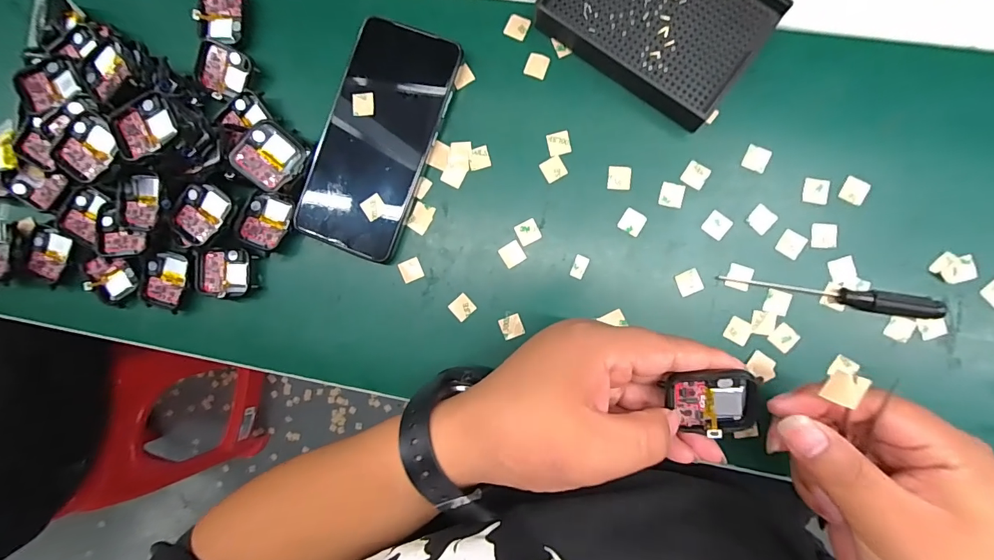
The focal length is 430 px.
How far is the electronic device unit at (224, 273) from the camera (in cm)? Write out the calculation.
Opposite edges: (196, 273), (252, 273)
Physical size parallel to the image plane ≈ 4.2 cm
Size in pixels = 252 - 196 = 56 px
Depth = focal length * physical size / size in pixels = 430 * 4.2 / 56 = 32.2 cm
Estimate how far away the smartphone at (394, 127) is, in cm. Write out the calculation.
Opposite edges: (417, 30), (338, 248)
Physical size parallel to the image plane ≈ 16.7 cm
Size in pixels = sqrt((417 - 338)^2 + (248 - 30)^2) = 232 px
Depth = focal length * physical size / size in pixels = 430 * 16.7 / 232 = 31.0 cm
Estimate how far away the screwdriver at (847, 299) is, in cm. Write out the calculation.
Opposite edges: (716, 278), (947, 312)
Physical size parallel to the image plane ≈ 15.2 cm
Size in pixels = sqrt((947 - 716)^2 + (312 - 278)^2) = 233 px
Depth = focal length * physical size / size in pixels = 430 * 15.2 / 233 = 28.1 cm
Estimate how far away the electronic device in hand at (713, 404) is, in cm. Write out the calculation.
Opposite edges: (664, 405), (764, 405)
Physical size parallel to the image plane ≈ 5.2 cm
Size in pixels = 764 - 664 = 100 px
Depth = focal length * physical size / size in pixels = 430 * 5.2 / 100 = 22.4 cm
